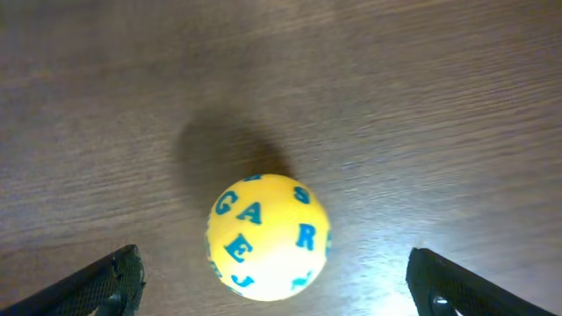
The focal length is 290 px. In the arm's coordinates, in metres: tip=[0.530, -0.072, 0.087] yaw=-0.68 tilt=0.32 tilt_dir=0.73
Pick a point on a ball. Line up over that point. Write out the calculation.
Ball: at (268, 237)
Spot straight below the gripper: (274, 226)
Gap right in the picture ≈ -0.003 m
Gap up in the picture ≈ -0.004 m
Picture right, in the arm's axes = (cos(yaw), sin(yaw)) = (cos(-0.68), sin(-0.68)) = (0.778, -0.629)
Picture up, in the arm's axes = (-sin(yaw), cos(yaw)) = (0.629, 0.778)
Move = gap right × picture right + gap up × picture up = -0.003 × (0.778, -0.629) + (-0.004) × (0.629, 0.778) = (-0.005, -0.001) m
Target = tip + move = (0.530, -0.072) + (-0.005, -0.001) = (0.525, -0.073) m
Length of the move = √((-0.005)² + (-0.001)²) = 0.005 m
Lined up already (within 0.02 m)? 0.005 < 0.02, so yes
